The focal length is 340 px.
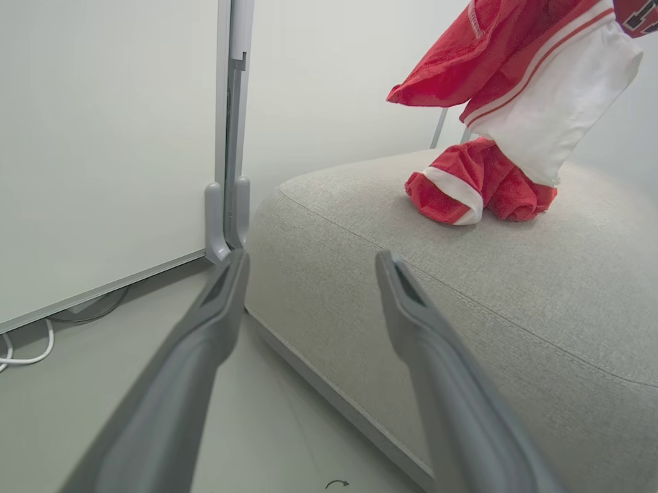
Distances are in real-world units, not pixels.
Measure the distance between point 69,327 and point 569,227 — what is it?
857 mm

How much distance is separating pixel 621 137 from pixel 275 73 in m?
1.18

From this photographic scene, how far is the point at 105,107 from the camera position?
0.49 metres

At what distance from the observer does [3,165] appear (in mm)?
422

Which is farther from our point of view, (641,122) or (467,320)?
(641,122)

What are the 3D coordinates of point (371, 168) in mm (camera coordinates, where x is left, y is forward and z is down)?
(-75, 580, -137)

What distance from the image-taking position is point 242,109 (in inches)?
26.79

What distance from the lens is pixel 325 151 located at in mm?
951

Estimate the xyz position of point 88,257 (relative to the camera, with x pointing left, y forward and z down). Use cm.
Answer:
(42.1, 57.0, 2.0)

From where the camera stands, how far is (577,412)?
0.28 metres

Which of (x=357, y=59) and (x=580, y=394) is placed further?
(x=357, y=59)

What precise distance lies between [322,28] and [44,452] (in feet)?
2.99

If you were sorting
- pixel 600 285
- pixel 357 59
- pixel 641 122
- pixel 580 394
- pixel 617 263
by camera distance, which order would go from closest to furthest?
pixel 580 394 → pixel 600 285 → pixel 617 263 → pixel 357 59 → pixel 641 122

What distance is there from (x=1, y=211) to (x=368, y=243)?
0.51 metres

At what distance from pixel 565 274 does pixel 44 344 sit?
0.80m

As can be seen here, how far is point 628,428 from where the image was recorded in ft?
0.87

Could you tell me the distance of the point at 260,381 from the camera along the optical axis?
59.4cm

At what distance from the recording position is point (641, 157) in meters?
1.09

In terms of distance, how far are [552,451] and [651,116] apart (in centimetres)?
128.5

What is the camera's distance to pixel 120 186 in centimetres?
55.8

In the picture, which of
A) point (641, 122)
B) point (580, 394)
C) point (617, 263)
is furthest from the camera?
point (641, 122)

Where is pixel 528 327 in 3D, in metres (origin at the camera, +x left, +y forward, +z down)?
(-0.182, 0.307, 0.074)

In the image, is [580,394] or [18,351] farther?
[18,351]
